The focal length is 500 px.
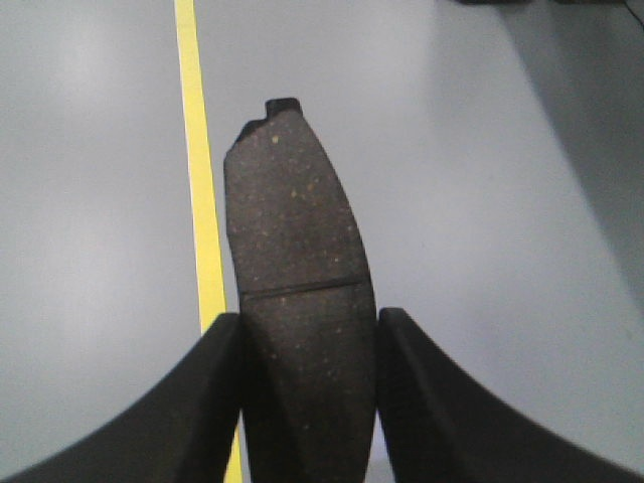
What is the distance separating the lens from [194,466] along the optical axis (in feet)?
0.199

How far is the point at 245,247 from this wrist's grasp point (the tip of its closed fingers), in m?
0.029

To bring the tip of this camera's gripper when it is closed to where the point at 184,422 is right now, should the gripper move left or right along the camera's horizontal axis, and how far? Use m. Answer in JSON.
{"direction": "left", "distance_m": 0.018}

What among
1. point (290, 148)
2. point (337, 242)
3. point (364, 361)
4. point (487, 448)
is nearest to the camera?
point (487, 448)

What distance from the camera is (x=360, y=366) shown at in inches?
3.49

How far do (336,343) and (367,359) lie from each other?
0.014 metres

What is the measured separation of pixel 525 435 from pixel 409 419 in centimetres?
1.6

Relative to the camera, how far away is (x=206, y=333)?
108 mm

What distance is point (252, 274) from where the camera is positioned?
120 mm

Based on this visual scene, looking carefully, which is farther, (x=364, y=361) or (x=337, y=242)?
(x=337, y=242)

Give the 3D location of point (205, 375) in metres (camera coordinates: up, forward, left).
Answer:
(-0.028, 0.088, 0.018)

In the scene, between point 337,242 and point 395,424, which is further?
point 337,242

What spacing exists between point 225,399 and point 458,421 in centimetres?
3.6

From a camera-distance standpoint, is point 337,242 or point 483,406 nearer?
point 483,406

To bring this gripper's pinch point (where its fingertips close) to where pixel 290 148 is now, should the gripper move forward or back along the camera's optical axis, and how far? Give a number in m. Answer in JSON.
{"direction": "forward", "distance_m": 0.023}

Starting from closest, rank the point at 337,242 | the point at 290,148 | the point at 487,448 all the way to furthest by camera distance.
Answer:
the point at 487,448 < the point at 337,242 < the point at 290,148

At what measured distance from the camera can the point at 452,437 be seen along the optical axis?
0.222ft

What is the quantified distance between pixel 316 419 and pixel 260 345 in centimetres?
2.3

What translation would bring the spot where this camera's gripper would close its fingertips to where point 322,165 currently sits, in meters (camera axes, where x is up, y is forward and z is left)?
(0.046, 0.020, -0.004)

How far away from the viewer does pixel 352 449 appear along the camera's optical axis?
0.095 m

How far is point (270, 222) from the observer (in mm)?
134

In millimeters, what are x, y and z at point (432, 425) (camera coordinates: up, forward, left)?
(-29, 71, -18)

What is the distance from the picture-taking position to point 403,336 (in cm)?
9.9

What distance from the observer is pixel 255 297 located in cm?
11.6

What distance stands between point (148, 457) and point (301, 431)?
1.95 inches

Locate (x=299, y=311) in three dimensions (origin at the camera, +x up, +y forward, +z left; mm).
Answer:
(-22, 119, 2)
